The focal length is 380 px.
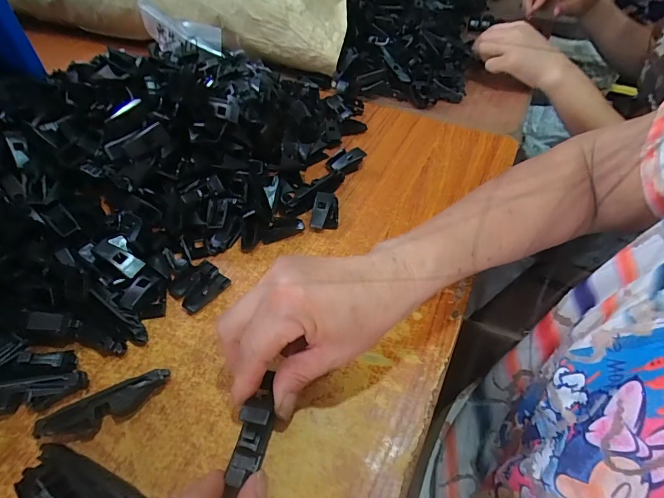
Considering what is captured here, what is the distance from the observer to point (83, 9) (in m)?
0.633

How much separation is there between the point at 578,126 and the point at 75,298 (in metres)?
0.648

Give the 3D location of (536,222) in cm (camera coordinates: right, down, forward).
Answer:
(15.9, -2.1, 29.7)

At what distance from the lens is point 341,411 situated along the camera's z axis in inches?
10.41

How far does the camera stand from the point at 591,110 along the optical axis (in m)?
0.537

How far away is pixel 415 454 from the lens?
9.81 inches

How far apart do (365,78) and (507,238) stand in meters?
0.342

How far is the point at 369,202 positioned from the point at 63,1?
0.646m

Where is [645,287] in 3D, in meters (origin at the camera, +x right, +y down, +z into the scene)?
(0.167, 0.021, 0.205)

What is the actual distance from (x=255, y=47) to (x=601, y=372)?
1.890 ft

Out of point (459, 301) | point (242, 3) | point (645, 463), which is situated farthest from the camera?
point (242, 3)

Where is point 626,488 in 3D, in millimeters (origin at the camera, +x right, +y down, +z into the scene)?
(138, 113, 180)

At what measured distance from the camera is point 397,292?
239 mm

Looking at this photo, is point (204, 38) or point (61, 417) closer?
point (61, 417)

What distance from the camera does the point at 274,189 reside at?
380mm

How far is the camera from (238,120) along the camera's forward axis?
0.401 metres

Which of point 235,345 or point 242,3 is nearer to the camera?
point 235,345

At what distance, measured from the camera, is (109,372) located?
0.283 metres

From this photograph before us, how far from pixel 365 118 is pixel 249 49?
216mm

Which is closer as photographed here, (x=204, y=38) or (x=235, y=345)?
(x=235, y=345)

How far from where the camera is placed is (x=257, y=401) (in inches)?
10.18

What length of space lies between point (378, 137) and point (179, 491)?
415 millimetres

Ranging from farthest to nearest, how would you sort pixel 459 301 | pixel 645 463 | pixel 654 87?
1. pixel 654 87
2. pixel 459 301
3. pixel 645 463
